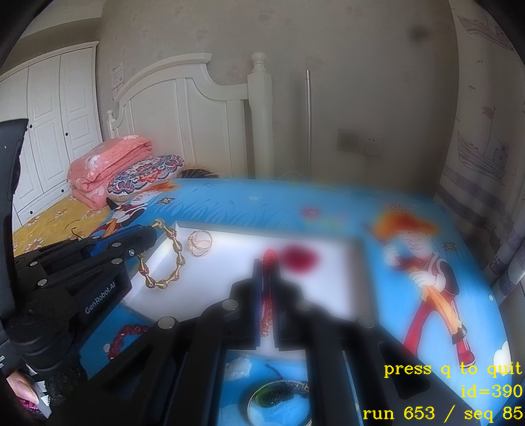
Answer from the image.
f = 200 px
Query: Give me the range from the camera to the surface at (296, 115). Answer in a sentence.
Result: Its depth is about 0.705 m.
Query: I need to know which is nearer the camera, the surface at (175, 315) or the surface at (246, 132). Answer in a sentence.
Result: The nearer one is the surface at (175, 315).
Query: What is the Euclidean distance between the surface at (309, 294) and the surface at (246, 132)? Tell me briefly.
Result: About 0.751 m, straight-line.
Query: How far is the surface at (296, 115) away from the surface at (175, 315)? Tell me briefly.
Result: Straight line: 0.749 m.
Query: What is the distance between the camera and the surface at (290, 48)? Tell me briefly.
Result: Close to 0.562 m.
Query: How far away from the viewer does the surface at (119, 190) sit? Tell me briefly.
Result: 0.634 m or so.
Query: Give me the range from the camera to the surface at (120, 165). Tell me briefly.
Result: Estimated at 0.906 m.
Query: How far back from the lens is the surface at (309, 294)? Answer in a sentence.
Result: I'd estimate 0.217 m.
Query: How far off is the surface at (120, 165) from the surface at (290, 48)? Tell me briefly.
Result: Somewhere around 1.030 m.
